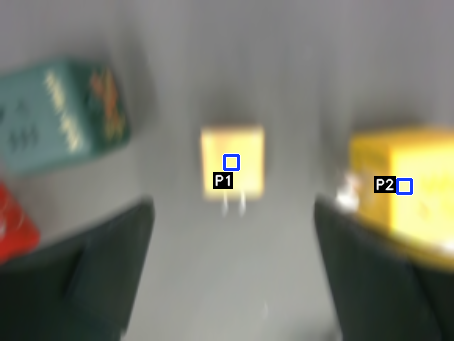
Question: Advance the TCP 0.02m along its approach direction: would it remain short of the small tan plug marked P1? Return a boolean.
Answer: True

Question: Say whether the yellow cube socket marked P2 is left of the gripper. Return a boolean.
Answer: False

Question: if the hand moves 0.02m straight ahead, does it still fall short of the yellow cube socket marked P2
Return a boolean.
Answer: False

